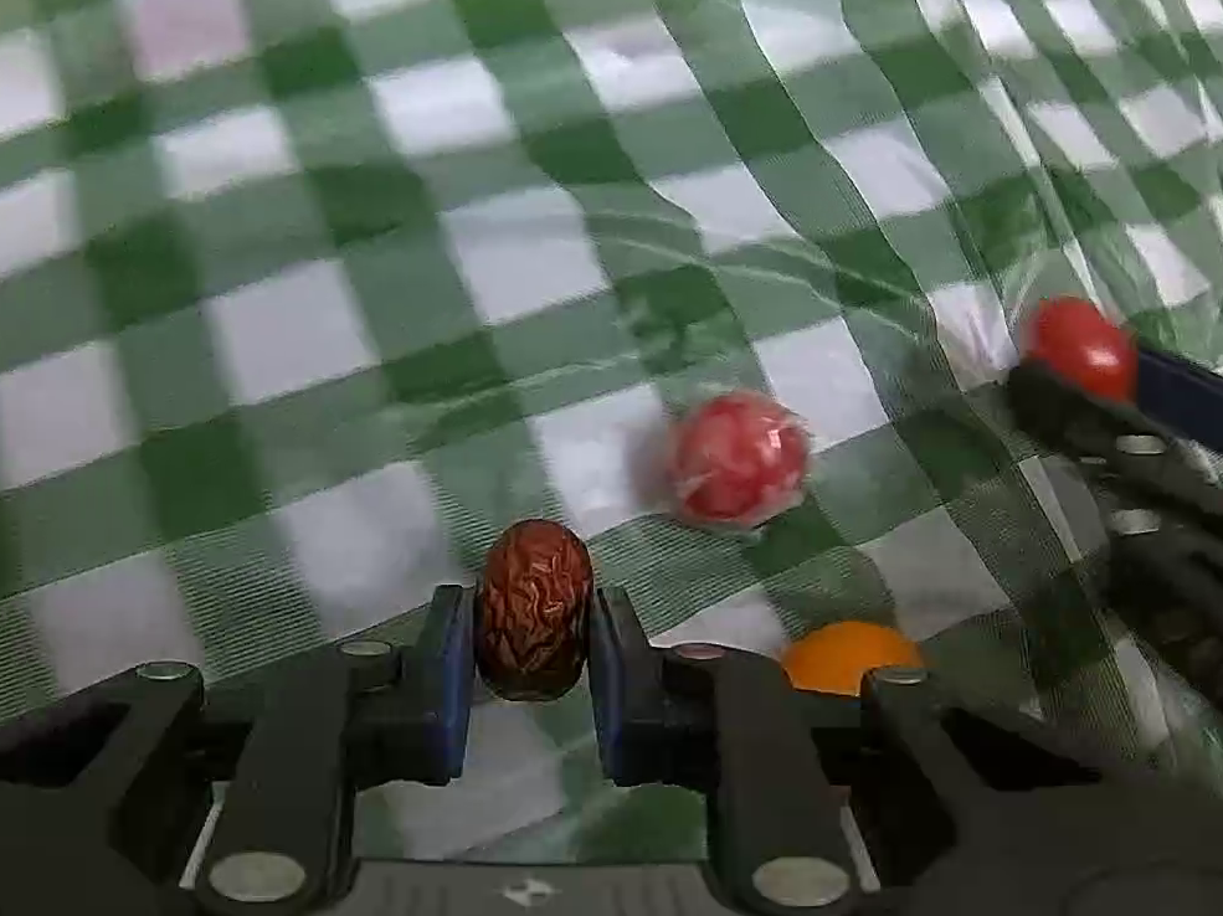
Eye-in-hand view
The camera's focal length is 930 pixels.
### what depth is the mottled pink-red round fruit at
[inches] Round it.
Roughly 8 inches.

### what is distance of the wrinkled brown-red date to the camera
[inches] Round it.
Roughly 5 inches.

### Would the mottled pink-red round fruit make it through a 0.6 inches-wide passage?
No.

### What's the as-the-crow-flies distance from the wrinkled brown-red date at [535, 610] to the tomato at [1079, 345] (inches)? Round it.
Roughly 6 inches.

